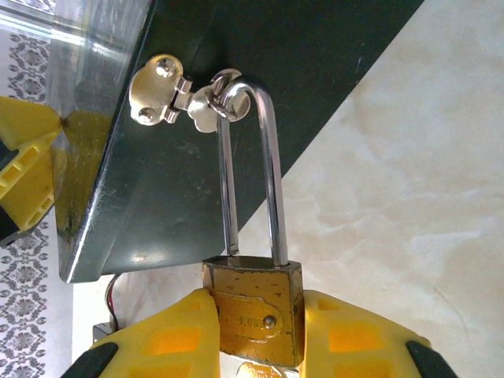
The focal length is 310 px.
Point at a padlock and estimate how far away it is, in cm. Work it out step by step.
Location: (256, 291)
Edge pixels: (237, 77), (258, 362)
Span in the image = √((258 - 237)² + (362 - 77)²) = 286 px
Actual span ≈ 7.4 cm
Depth = focal length × actual span / span in the image = 310 × 7.4 / 286 = 8.0 cm
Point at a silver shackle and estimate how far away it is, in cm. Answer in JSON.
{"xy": [249, 84], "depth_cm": 8.3}
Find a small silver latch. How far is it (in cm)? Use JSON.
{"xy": [160, 90], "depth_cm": 8.4}
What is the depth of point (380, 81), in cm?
11.7
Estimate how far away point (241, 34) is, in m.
0.085
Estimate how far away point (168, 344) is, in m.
0.073
